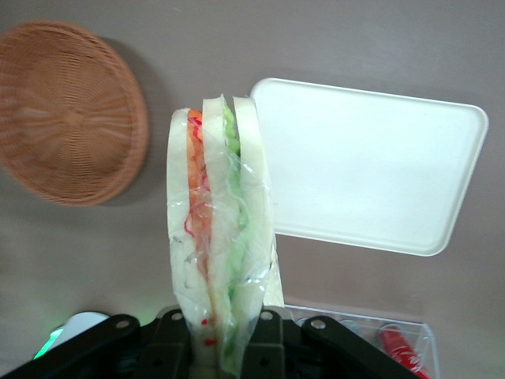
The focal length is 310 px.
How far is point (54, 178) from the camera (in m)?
0.554
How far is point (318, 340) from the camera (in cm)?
10.1
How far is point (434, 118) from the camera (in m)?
0.489
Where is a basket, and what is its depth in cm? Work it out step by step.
Position in the image: (74, 133)
Edges: (74, 26), (74, 205)
Size in pixels = 205 - 26 = 179 px
Physical size ~ 28.6 cm
Depth = focal length * physical size / size in pixels = 310 * 28.6 / 179 = 49.5 cm
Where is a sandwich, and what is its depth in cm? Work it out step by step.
Position in the image: (223, 256)
Edges: (170, 243), (273, 231)
Size in pixels = sqrt((273 - 170)**2 + (243 - 231)**2) = 104 px
Physical size ~ 3.9 cm
Depth = focal length * physical size / size in pixels = 310 * 3.9 / 104 = 11.6 cm
